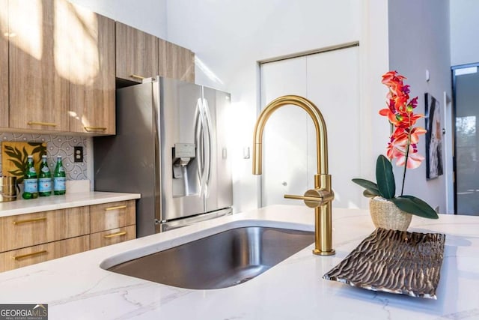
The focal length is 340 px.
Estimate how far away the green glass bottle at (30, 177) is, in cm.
233.6
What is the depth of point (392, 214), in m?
1.000
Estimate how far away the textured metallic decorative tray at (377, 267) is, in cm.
67.0
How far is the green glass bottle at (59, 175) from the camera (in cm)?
250.8
